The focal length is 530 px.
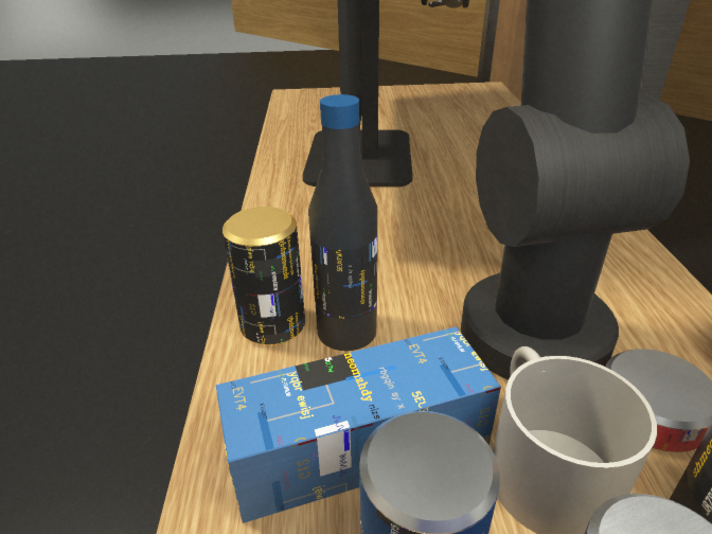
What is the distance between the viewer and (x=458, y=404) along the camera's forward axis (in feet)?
1.225

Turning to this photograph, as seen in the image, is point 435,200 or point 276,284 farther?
point 435,200

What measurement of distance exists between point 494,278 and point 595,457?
0.197 m

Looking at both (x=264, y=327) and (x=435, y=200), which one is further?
(x=435, y=200)

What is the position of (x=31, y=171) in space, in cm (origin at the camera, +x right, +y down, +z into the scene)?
(-154.5, -45.6, 250.8)

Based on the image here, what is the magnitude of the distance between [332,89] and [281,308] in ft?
2.797

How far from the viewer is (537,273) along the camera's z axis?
436 mm

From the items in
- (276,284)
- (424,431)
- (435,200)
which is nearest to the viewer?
(424,431)

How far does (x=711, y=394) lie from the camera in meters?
0.414

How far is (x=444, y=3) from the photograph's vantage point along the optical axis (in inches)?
24.77

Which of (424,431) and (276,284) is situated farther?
(276,284)

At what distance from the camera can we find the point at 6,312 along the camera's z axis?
64.29 inches

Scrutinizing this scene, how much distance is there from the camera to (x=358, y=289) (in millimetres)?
471

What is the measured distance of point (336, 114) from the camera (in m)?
0.395

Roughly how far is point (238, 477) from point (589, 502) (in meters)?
0.220

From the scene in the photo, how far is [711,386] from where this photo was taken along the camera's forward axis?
0.421 meters

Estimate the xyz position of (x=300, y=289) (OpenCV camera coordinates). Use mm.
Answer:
(-53, 22, 506)

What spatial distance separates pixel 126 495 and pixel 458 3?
1.113 m

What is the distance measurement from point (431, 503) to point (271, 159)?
720mm

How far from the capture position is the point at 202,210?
2.158 metres

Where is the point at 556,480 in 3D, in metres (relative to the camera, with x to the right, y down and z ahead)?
(0.123, 0.130, 0.326)

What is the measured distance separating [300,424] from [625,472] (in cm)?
20.0

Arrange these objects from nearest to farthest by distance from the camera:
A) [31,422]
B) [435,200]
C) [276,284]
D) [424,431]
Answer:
[424,431], [276,284], [435,200], [31,422]
